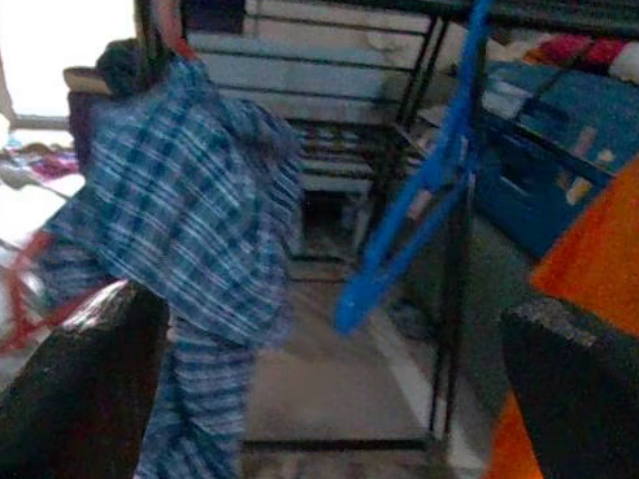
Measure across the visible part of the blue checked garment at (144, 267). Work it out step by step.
Actual size ≈ 18.3 cm
Endpoints: (56, 237), (290, 317)
Apparent size = √((290 − 56)² + (317 − 237)²) = 247 px
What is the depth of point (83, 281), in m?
0.344
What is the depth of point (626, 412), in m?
0.069
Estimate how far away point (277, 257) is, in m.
0.394
